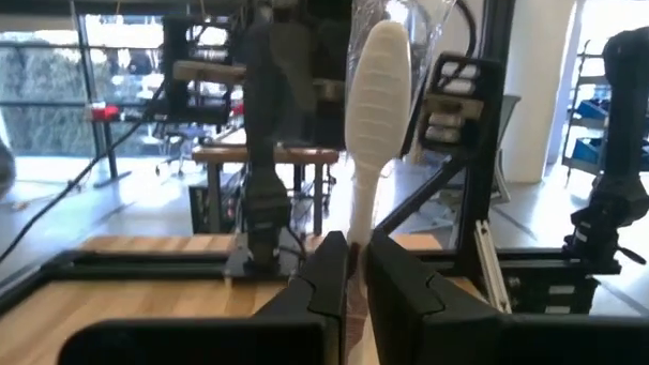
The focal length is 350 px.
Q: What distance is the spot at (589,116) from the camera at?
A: about 3.841 m
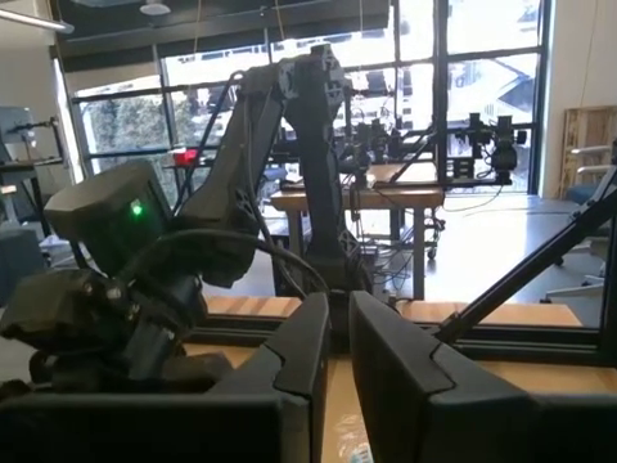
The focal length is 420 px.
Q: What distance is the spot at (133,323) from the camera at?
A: about 0.256 m
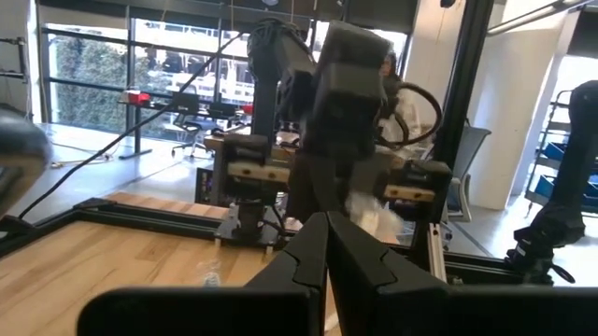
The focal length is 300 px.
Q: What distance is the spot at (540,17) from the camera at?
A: about 3.281 m
